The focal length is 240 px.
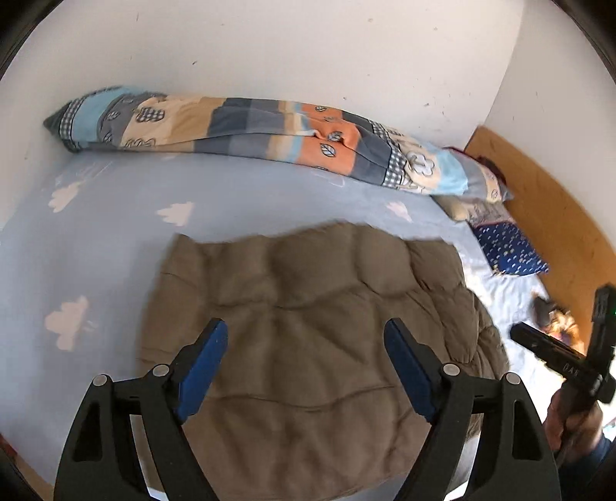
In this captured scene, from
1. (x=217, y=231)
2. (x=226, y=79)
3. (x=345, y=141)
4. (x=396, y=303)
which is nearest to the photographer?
(x=396, y=303)

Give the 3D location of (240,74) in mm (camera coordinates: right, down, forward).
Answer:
(-304, -839, 818)

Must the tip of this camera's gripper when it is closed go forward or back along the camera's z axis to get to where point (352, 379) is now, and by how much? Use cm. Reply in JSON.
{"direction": "forward", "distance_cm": 5.9}

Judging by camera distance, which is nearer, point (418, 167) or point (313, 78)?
point (418, 167)

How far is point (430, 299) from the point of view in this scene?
0.271 metres

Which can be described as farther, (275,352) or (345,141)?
(345,141)

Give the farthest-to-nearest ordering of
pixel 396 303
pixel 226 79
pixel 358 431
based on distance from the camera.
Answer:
pixel 226 79
pixel 396 303
pixel 358 431

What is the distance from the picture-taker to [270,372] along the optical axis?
189 mm

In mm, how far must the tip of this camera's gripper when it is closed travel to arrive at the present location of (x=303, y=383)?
91

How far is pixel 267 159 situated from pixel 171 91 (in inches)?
29.20

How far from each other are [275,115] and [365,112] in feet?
2.033

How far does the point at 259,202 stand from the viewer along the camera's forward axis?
1.682ft

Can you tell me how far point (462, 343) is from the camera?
0.775 ft

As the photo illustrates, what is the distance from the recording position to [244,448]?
0.142m

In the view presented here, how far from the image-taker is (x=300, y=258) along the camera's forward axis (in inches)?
9.91

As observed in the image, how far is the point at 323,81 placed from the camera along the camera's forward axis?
2.922 feet

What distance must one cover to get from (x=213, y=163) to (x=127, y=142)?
30.9 centimetres

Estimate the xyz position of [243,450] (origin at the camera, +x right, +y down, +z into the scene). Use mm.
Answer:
(-52, 159, 141)

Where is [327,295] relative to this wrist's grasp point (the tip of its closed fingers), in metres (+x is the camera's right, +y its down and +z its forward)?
(0.021, 0.004, 0.103)

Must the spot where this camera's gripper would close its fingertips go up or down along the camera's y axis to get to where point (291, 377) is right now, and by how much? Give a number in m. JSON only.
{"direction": "down", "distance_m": 0.069}

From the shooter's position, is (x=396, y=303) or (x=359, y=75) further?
(x=359, y=75)

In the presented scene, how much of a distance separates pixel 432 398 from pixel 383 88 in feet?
4.216

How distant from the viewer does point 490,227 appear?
71.9 centimetres

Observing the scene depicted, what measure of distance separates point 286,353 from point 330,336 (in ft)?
0.142

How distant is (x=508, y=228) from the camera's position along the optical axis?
2.214ft

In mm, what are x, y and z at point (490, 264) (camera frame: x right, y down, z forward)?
(625, 24, 627)

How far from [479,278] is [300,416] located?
0.622 meters
